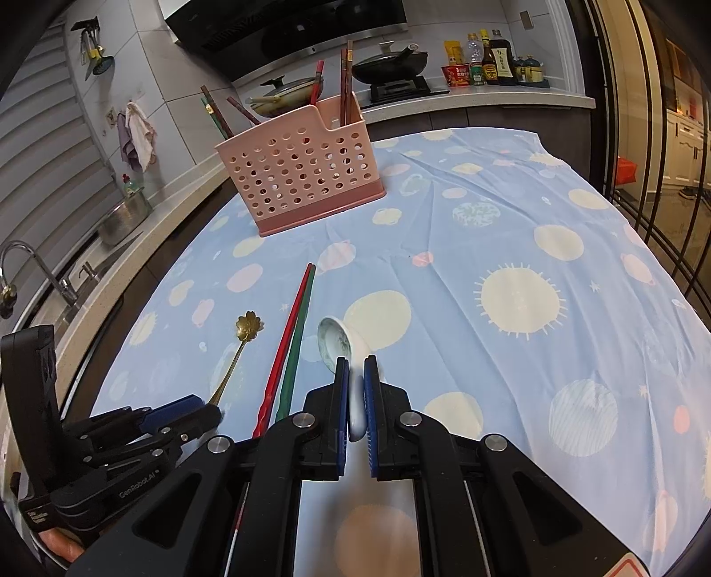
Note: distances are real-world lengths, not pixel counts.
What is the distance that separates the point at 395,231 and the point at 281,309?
137mm

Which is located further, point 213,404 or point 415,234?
point 415,234

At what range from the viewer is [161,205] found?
794 millimetres

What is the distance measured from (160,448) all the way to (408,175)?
0.418 metres

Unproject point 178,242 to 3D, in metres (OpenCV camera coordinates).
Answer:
(-0.457, -0.144, 0.588)

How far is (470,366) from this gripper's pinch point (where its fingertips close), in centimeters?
7.1

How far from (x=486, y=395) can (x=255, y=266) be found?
0.275 metres

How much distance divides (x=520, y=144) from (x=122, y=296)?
82.3 cm

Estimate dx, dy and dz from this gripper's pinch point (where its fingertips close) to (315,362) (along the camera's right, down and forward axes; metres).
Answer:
(-0.031, 0.009, 0.060)

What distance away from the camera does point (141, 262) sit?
46.4 centimetres

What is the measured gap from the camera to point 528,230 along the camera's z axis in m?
0.218

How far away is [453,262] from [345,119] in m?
0.239

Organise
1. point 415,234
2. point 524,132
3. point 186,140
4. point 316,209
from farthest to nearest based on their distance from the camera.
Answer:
point 186,140 > point 524,132 > point 316,209 > point 415,234

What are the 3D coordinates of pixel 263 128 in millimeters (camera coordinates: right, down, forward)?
(-108, -196, 260)

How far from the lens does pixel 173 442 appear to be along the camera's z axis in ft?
0.395

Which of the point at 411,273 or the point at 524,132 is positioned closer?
the point at 411,273

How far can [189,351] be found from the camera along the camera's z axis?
23.9 cm

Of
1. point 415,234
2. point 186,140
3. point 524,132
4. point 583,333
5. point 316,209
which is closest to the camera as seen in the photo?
point 583,333

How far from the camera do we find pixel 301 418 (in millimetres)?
79

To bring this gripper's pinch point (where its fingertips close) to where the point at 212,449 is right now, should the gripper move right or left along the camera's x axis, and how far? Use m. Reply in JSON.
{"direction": "left", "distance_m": 0.042}

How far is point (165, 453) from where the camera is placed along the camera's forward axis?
10.4 centimetres

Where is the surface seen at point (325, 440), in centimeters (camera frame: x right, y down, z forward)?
(-0.9, 4.2, 7.3)

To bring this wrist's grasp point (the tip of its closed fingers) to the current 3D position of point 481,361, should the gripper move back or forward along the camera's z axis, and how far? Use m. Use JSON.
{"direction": "forward", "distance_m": 0.023}

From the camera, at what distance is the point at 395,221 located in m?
0.289

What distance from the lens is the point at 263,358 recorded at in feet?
0.673

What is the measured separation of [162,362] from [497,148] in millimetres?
577
